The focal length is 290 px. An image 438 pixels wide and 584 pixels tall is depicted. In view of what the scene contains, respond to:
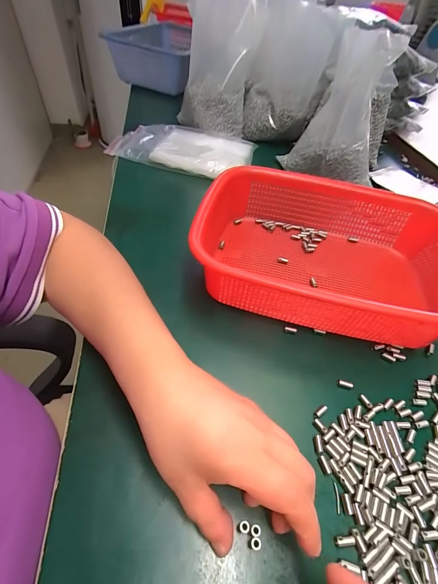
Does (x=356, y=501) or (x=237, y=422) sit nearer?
(x=237, y=422)

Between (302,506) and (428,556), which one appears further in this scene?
(428,556)

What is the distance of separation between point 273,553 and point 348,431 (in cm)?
10.4

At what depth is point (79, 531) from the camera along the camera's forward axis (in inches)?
7.45

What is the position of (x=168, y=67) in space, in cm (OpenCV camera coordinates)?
(-12.3, -54.2, 71.1)

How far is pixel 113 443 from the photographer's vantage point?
8.75 inches

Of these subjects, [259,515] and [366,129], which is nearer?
[259,515]

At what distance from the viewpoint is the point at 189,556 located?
0.616ft

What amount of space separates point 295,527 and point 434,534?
12.1 cm

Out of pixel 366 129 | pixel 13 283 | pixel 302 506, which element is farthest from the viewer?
pixel 366 129

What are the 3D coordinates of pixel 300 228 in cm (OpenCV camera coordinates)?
(11.4, -8.8, 40.8)

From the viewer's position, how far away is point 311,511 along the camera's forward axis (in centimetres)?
16.5

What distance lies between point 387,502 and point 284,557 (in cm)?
8.4

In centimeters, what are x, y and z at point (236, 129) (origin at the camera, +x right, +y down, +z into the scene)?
(3.5, -31.7, 57.5)

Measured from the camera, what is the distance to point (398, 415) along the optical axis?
0.847ft

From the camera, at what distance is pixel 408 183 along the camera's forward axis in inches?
21.43

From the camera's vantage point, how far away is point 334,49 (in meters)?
0.490

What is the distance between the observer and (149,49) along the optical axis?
713 millimetres

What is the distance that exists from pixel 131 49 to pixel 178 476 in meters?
0.897

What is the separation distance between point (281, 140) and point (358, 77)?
0.226m

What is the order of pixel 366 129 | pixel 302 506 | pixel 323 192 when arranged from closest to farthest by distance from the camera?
pixel 302 506
pixel 323 192
pixel 366 129

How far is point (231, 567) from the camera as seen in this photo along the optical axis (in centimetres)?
18.7

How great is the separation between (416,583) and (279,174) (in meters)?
0.392
